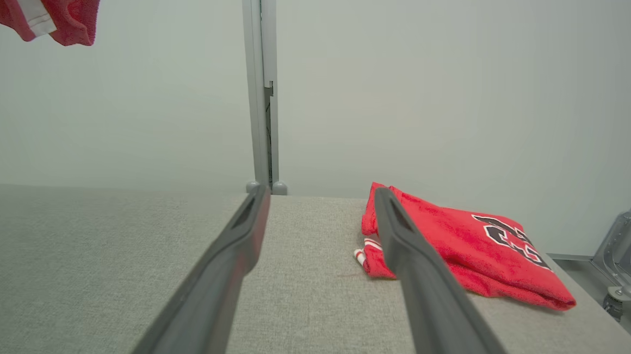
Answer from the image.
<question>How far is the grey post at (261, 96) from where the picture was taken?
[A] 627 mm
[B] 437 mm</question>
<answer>A</answer>
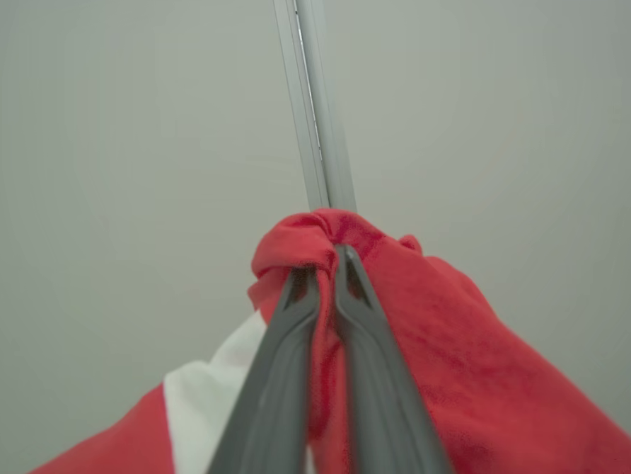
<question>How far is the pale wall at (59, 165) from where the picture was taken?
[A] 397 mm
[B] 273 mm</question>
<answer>A</answer>
